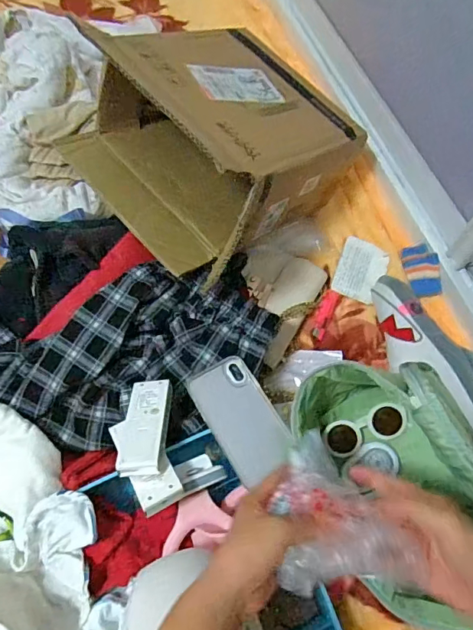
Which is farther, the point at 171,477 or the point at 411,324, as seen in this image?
the point at 411,324

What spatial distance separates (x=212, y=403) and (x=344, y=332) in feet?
0.821

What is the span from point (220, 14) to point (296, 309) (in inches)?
29.01

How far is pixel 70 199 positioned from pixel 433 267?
0.557 meters

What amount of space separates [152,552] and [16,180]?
556 millimetres

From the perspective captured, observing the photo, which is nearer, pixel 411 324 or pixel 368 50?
pixel 411 324

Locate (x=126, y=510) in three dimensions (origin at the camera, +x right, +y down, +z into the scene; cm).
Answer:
(-12.2, 21.8, 52.0)

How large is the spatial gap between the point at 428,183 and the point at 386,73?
196mm

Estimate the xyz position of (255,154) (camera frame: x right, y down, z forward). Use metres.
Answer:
(0.023, -0.194, 0.562)

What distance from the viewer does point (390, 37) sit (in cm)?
72.9

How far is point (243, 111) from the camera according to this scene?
616 millimetres

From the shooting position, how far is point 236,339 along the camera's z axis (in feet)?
1.986

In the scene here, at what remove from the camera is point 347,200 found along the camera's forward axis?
81.4 centimetres

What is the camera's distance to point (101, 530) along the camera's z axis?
499mm

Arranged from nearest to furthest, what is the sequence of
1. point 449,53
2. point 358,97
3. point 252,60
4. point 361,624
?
point 361,624
point 449,53
point 252,60
point 358,97

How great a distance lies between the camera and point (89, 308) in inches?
23.39

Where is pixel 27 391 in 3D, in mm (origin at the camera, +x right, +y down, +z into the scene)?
(-258, 94, 578)

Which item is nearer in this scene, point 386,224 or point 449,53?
point 449,53

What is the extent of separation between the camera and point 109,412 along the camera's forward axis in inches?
22.93

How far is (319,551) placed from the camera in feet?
1.173

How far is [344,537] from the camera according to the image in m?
0.360

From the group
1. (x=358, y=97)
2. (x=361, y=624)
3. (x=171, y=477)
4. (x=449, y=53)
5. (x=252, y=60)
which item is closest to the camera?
(x=171, y=477)

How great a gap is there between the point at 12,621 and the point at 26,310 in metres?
0.347
